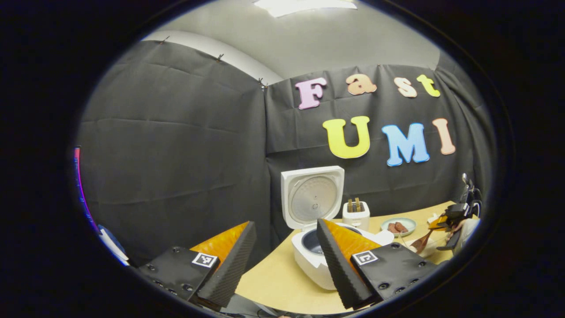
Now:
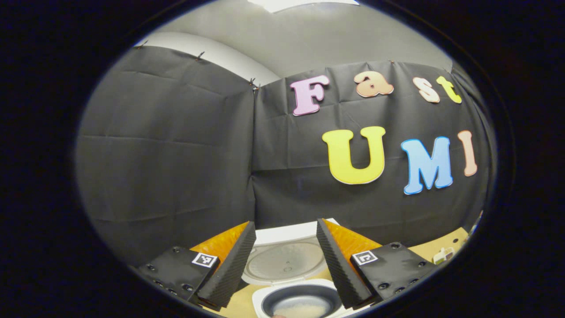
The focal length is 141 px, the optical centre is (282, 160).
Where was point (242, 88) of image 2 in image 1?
[253, 86]
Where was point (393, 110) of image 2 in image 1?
[376, 104]
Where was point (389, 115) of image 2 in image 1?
[373, 108]
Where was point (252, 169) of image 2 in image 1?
[267, 152]
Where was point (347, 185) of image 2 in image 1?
[343, 159]
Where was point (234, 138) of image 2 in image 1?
[251, 126]
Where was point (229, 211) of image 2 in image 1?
[250, 186]
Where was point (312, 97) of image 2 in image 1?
[313, 95]
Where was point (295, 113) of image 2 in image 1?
[300, 107]
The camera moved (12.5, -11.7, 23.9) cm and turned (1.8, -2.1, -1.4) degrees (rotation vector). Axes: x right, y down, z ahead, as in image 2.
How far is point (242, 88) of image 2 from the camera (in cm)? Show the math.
Match in image 1: (253, 86)
Lens distortion: too large to triangulate
Depth by eye ~ 105.5 cm
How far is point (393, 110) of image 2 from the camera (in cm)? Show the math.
Match in image 1: (376, 104)
Lens distortion: too large to triangulate
Depth by eye ~ 57.1 cm
